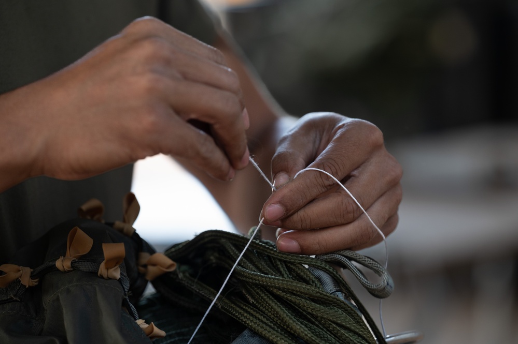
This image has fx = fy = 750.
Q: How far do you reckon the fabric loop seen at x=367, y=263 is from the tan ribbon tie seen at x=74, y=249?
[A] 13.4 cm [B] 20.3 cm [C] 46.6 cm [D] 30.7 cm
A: [B] 20.3 cm
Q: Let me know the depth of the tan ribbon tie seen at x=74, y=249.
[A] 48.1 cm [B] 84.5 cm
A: [A] 48.1 cm
